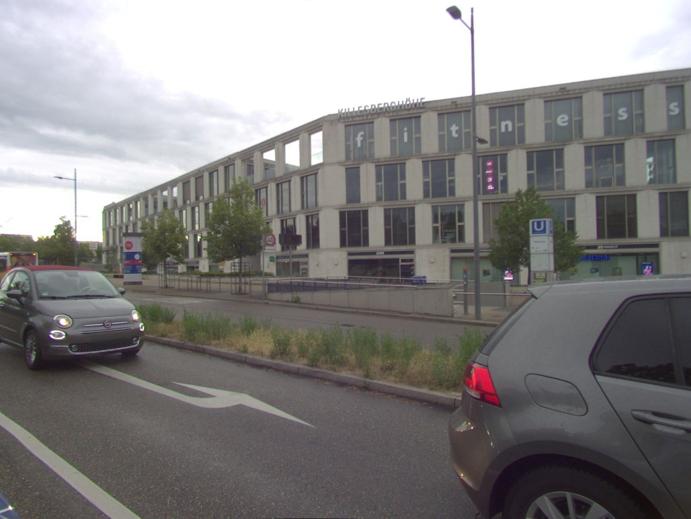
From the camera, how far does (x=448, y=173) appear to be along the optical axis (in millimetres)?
38610

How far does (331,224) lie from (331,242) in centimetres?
159

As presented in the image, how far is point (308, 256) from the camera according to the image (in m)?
42.3

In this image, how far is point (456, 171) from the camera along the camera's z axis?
3814 centimetres

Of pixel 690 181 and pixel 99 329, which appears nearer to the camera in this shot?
pixel 99 329

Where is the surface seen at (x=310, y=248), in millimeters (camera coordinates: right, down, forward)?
(-3465, -1121, 42648)

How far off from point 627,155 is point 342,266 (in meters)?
24.3

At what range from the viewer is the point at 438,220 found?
42.9 meters

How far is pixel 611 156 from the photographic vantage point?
117 ft

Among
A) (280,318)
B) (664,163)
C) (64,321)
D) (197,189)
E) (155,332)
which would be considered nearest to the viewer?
(64,321)

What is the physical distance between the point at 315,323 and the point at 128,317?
7.30 meters

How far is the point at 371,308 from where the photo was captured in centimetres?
1725

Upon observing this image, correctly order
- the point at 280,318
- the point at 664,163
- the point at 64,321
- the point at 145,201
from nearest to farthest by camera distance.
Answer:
the point at 64,321, the point at 280,318, the point at 664,163, the point at 145,201

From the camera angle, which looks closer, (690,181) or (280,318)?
(280,318)

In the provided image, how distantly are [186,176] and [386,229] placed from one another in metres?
36.9

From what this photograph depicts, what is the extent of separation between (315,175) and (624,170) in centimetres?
2565

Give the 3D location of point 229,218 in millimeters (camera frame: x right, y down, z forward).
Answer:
(-6477, -2198, 23524)

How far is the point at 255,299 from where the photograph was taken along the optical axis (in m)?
22.0

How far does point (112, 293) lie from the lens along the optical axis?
7.40 m

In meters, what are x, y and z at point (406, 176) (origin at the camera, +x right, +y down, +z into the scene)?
(5.39, -7.20, 39.17)

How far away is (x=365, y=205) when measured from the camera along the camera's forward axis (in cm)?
3981

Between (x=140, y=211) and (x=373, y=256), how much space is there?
5430 cm
